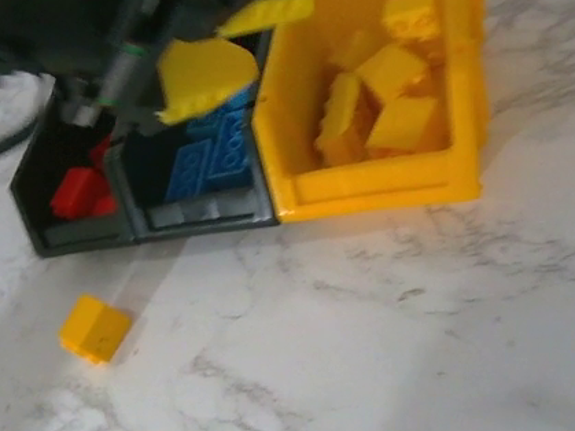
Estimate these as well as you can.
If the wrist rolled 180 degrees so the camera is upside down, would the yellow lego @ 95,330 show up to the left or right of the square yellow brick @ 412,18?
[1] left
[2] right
[2] right
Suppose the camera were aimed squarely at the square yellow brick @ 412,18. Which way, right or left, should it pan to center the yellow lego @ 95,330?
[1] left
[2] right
[1] left
